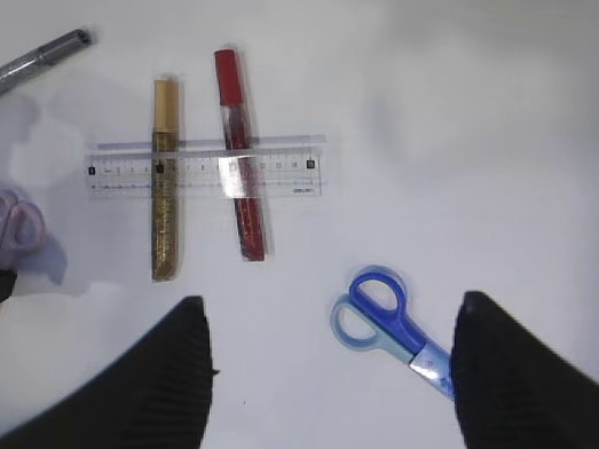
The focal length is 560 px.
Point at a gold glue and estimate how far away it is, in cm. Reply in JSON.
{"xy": [165, 196], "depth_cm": 36.3}
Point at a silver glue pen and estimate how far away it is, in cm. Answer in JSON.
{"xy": [28, 65], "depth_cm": 38.0}
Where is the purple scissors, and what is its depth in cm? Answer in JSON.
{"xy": [9, 226], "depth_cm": 41.4}
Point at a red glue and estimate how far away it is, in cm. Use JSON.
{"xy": [242, 207], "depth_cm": 34.8}
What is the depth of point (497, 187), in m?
0.31
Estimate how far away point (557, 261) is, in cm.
30.6
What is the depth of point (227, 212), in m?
0.36
